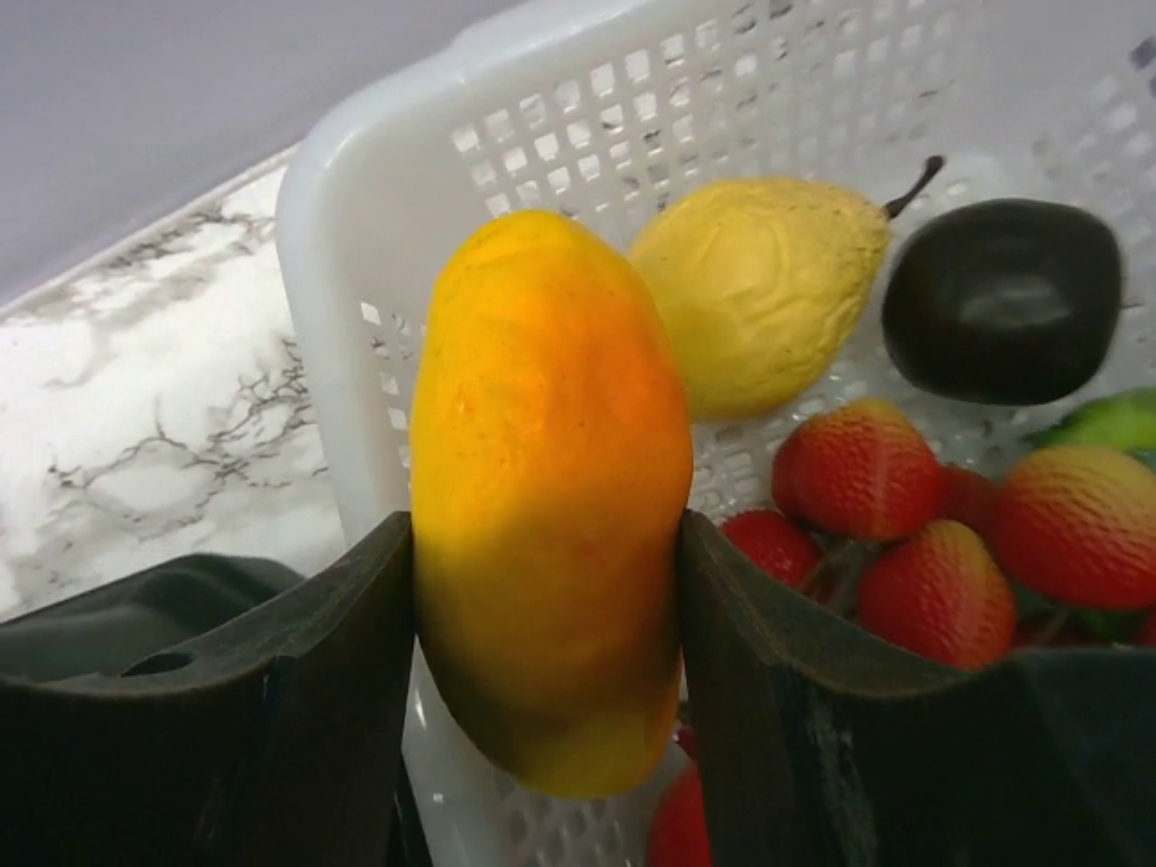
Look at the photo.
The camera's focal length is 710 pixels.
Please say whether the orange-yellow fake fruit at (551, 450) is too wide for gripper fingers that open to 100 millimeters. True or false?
False
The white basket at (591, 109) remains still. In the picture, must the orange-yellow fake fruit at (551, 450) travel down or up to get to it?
Up
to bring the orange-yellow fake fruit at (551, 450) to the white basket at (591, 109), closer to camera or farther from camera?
Farther
